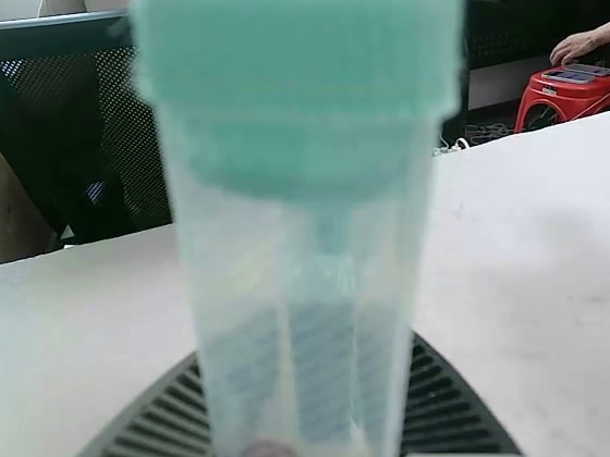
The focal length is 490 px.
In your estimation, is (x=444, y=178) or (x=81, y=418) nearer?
(x=81, y=418)

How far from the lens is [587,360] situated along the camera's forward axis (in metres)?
0.253

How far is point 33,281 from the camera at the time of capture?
1.465 feet

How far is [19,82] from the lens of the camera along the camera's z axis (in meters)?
0.550

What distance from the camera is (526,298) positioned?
0.981 ft

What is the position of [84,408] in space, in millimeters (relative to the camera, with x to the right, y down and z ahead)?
(-134, 110, 301)

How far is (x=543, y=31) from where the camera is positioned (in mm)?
2029

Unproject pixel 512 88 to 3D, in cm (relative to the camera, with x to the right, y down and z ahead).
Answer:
(94.0, -63.4, 223.3)

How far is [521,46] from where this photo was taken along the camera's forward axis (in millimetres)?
2071

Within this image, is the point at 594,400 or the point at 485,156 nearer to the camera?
the point at 594,400

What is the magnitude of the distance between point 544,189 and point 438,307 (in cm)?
15.8

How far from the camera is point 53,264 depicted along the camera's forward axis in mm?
464

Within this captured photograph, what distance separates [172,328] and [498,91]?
2.234m

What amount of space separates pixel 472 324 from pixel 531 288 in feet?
0.157

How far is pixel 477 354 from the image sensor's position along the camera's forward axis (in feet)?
0.890

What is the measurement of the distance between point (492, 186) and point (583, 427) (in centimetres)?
22.9
